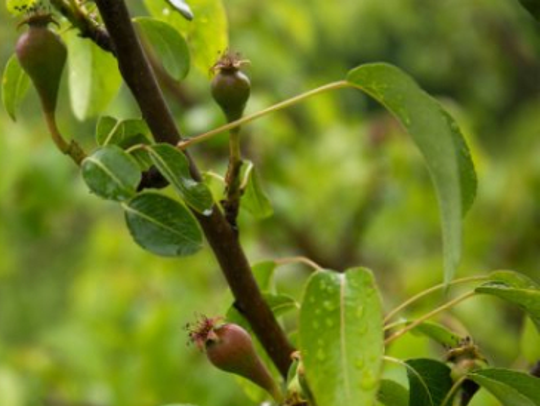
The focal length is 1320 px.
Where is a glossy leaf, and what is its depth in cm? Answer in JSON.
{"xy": [431, 145], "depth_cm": 29.2}
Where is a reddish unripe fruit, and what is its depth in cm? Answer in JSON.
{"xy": [42, 58], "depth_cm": 33.1}
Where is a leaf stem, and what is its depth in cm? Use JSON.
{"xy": [262, 113], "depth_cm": 32.4}
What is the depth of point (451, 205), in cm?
28.6
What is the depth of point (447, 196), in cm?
28.7
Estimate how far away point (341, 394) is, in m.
0.28
